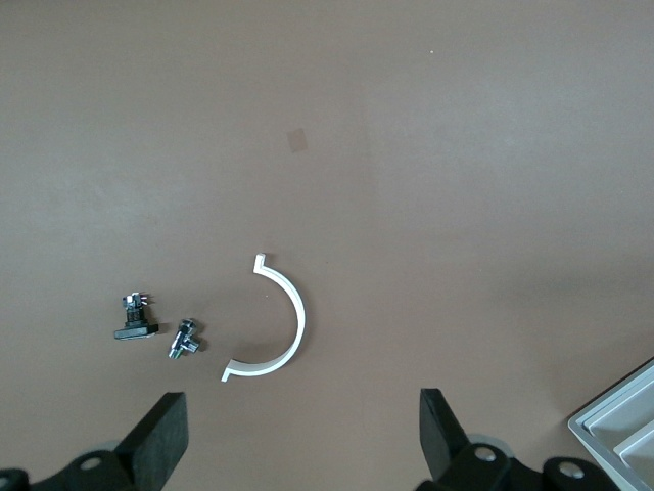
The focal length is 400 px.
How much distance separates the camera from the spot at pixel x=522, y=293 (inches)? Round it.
22 in
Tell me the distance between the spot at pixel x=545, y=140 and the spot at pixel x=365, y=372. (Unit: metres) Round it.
0.41 m
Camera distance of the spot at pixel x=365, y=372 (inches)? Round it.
23 in
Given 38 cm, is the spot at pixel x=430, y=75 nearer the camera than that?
No
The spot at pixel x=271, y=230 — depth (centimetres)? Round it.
56 cm
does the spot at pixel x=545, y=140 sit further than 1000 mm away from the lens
No
